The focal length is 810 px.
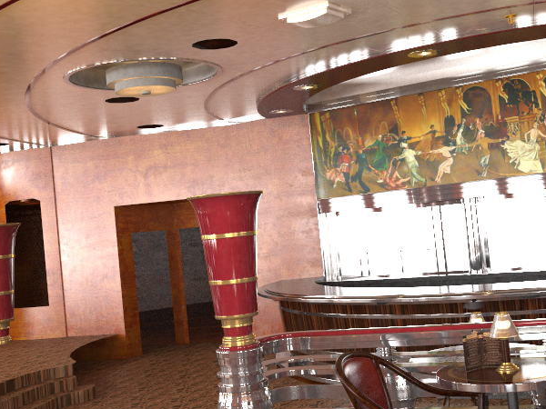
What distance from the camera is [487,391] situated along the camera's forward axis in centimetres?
319

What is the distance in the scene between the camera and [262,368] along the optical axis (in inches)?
160

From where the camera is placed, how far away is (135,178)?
13.2 meters

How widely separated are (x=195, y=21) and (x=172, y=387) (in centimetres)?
511

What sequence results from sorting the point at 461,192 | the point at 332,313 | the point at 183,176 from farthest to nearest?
the point at 183,176
the point at 461,192
the point at 332,313

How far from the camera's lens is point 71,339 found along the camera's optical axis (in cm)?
1310

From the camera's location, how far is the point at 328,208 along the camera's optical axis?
480 inches

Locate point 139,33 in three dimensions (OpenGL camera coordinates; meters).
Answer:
(-1.13, 1.46, -6.98)

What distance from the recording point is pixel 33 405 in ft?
30.2

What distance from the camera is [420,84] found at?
11169mm

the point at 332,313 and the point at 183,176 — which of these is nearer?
the point at 332,313

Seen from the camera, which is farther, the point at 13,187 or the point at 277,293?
the point at 13,187

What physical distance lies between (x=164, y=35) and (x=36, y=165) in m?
7.24

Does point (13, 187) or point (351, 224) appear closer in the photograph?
point (351, 224)

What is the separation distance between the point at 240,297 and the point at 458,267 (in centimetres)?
776

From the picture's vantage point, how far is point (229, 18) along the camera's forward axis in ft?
22.1

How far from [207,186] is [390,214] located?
303cm

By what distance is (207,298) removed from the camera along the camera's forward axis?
76.9ft

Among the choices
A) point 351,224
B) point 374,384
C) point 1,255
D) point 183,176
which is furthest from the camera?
point 183,176

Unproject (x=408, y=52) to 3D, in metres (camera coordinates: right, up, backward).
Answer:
(1.42, 1.60, -8.37)

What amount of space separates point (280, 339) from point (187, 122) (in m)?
8.67

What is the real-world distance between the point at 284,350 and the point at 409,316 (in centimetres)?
421

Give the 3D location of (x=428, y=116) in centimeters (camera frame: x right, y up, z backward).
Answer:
(218, 123, -1120)
